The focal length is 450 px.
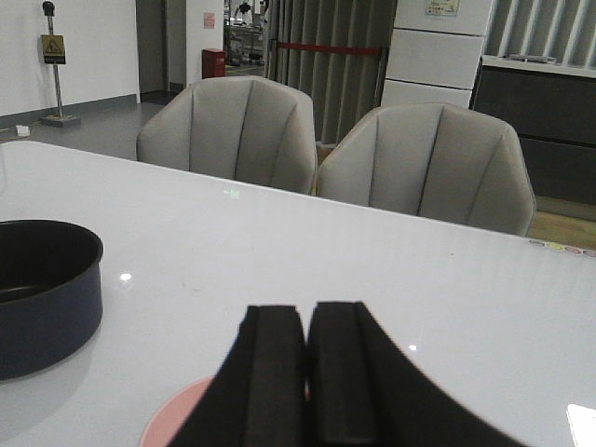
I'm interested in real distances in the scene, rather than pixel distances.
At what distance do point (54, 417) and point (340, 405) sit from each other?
0.393 m

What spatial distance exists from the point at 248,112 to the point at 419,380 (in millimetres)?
1162

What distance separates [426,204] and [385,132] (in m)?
0.196

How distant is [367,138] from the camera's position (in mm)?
1077

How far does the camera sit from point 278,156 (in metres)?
1.129

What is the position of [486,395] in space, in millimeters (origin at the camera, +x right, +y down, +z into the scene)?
(178, 175, 444)

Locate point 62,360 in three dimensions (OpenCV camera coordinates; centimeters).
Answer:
(-22.6, 13.9, 43.6)

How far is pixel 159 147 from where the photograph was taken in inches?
45.49

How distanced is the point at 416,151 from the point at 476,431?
1.062 m

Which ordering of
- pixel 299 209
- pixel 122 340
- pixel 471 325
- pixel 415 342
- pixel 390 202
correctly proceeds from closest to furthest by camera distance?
pixel 122 340 < pixel 415 342 < pixel 471 325 < pixel 299 209 < pixel 390 202

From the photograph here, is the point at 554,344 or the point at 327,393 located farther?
the point at 554,344

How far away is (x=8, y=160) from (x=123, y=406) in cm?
74.8

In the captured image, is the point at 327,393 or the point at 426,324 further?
the point at 426,324

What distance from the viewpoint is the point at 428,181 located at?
1.076 m

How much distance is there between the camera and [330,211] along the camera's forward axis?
2.706 ft

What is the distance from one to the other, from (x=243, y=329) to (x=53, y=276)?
511mm

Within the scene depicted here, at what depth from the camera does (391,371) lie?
0.077 meters

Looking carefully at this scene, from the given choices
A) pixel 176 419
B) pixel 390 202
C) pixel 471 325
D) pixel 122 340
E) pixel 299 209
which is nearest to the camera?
pixel 176 419

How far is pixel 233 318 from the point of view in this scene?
20.43 inches

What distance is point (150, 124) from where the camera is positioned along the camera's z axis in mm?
1152

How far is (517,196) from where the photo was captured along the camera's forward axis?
3.021ft

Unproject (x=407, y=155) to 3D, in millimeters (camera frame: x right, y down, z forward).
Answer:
(251, -137, 1081)

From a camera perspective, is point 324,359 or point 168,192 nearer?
point 324,359
